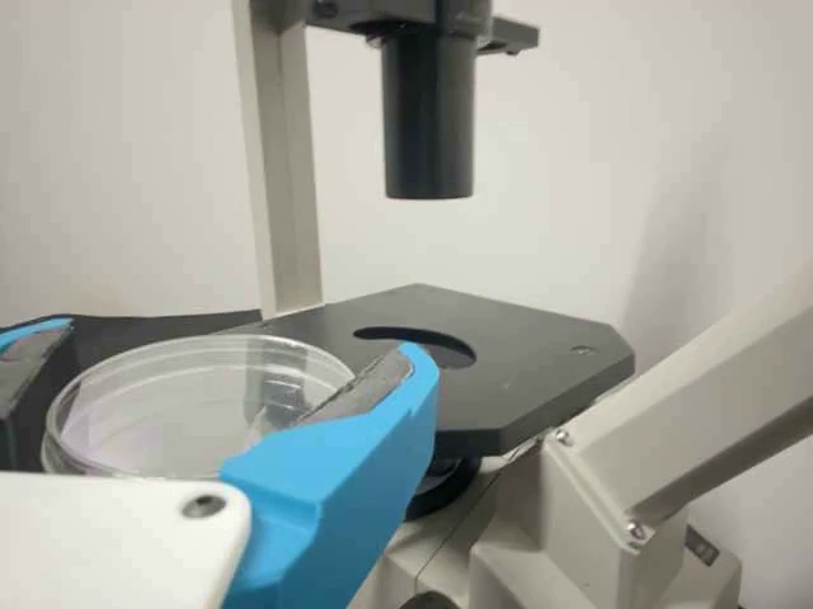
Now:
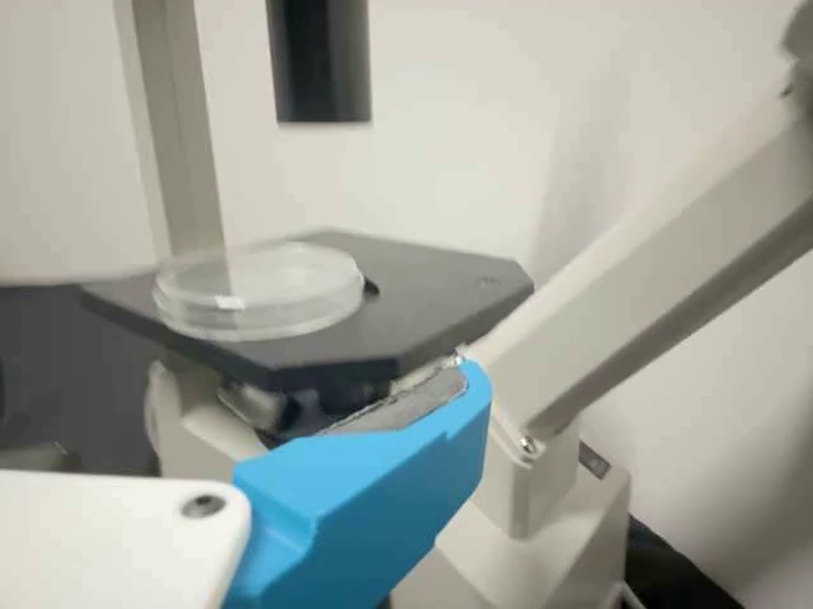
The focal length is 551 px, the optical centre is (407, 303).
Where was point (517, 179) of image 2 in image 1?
[610, 239]
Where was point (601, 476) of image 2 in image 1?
[709, 562]
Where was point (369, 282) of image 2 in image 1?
[463, 344]
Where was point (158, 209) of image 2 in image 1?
[268, 269]
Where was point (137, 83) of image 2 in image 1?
[258, 156]
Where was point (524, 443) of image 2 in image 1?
[630, 527]
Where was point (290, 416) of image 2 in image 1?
hidden
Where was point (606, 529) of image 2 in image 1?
out of view
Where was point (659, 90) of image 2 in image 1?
[766, 155]
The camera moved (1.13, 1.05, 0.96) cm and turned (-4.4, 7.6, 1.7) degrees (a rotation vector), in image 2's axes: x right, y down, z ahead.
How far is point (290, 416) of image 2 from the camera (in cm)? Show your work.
Match in image 1: hidden, so can't triangulate
Estimated depth ≈ 27.7 cm
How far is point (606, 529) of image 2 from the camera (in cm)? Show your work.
Match in image 1: out of view, so can't triangulate
Estimated depth ≈ 25.0 cm
